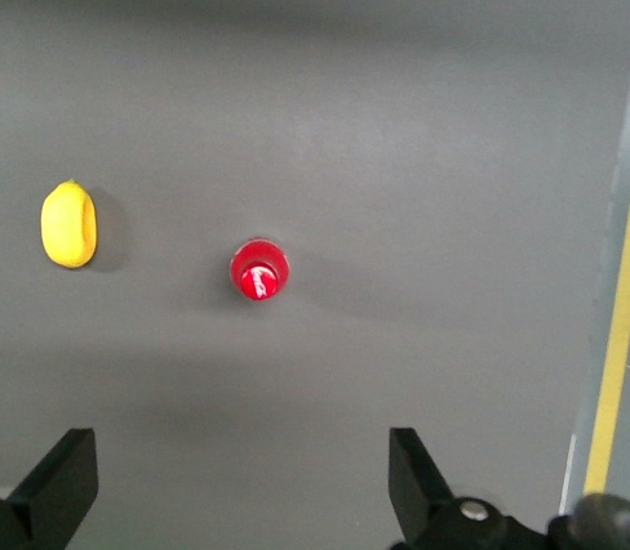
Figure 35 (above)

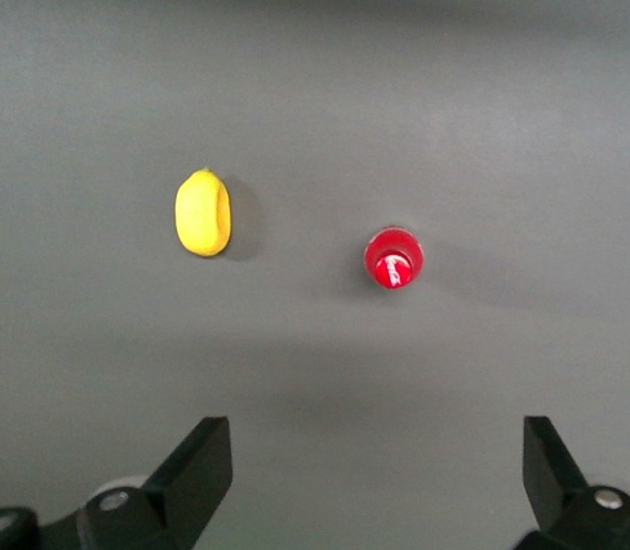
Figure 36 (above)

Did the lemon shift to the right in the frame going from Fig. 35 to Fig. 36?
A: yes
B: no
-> A
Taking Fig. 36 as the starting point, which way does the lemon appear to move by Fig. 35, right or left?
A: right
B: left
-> B
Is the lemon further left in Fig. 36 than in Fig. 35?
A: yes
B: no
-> B
